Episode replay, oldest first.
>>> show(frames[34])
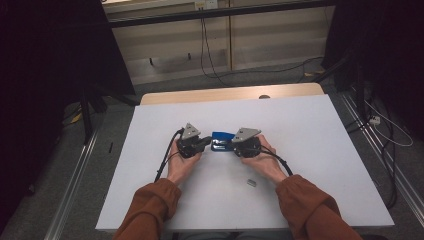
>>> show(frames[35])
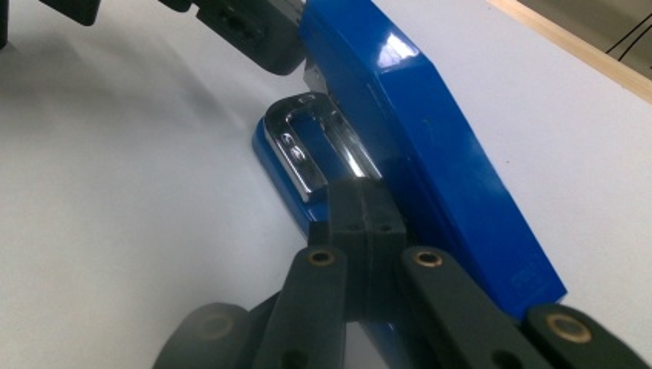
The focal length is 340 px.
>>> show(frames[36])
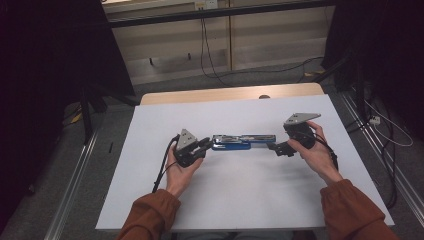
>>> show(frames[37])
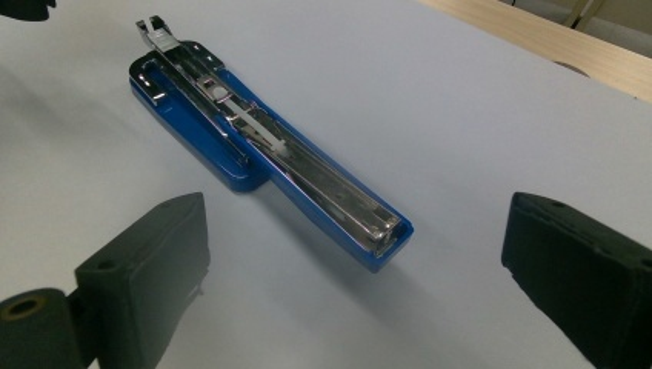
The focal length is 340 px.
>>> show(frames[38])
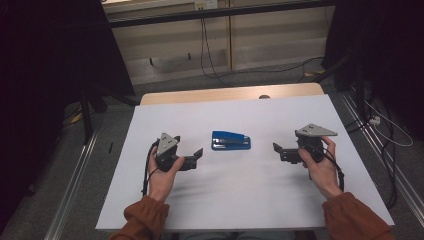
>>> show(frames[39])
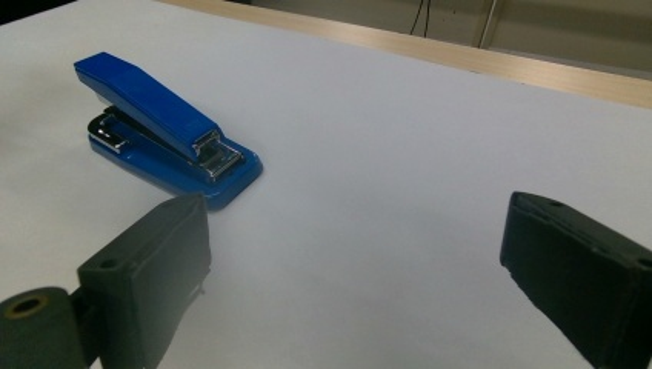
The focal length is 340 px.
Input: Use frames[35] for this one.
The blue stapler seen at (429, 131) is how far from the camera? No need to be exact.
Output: Approximately 3 in
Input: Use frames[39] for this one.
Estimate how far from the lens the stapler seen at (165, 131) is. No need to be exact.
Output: Approximately 8 in
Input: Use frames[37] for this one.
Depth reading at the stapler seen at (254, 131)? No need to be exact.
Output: Approximately 7 in
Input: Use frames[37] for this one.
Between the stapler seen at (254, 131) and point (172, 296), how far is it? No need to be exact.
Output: Approximately 4 in
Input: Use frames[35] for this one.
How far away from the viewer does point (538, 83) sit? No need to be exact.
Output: Approximately 8 in
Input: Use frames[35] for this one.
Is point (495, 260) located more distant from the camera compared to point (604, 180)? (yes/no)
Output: No
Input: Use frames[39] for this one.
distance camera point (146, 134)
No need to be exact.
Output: Approximately 9 in
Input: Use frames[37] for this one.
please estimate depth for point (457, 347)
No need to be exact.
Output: Approximately 6 in
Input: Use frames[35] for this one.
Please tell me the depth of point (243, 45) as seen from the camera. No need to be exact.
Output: Approximately 5 in
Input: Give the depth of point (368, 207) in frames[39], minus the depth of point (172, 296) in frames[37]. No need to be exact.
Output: 5 in
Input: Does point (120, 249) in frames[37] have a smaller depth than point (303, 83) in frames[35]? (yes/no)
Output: Yes
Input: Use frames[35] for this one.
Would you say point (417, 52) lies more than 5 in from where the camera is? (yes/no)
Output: No
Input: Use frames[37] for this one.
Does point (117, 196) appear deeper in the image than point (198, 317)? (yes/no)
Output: Yes
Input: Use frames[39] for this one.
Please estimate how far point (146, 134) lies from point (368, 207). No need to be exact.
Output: Approximately 6 in
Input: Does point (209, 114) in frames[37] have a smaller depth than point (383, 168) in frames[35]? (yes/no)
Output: No
